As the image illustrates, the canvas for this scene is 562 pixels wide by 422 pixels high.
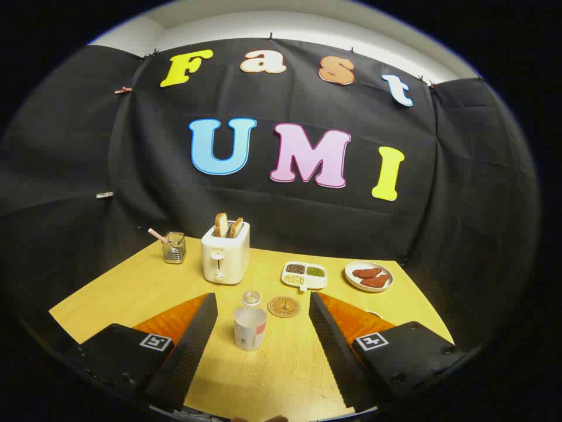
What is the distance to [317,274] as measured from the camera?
636mm

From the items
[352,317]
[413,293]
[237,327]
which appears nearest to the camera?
[352,317]

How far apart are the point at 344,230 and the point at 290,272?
1.415 ft

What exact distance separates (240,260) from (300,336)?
0.29 metres

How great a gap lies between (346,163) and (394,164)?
0.30 metres

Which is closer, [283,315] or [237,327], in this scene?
[237,327]

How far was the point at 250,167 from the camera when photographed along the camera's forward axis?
2.710 feet

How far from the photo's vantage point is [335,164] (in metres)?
0.85

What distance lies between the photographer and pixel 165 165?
0.75m

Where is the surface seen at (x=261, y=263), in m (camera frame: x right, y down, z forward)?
(-0.070, 0.226, 0.696)

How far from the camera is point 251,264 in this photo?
0.68 m

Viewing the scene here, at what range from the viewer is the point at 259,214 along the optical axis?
874mm

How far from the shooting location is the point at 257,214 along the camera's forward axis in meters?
0.87

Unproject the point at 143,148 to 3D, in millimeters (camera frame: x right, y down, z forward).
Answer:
(-682, -375, 739)

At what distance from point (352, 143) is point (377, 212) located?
0.42 meters

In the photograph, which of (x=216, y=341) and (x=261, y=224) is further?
(x=261, y=224)

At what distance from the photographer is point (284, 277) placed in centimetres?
59.2

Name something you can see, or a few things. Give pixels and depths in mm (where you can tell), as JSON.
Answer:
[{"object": "white paper cup", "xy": [249, 329], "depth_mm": 256}, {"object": "small clear bottle", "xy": [251, 299]}, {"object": "glass holder", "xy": [174, 247]}, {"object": "round brown coaster", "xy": [284, 306], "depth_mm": 457}, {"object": "white toaster", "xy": [225, 254], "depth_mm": 493}]
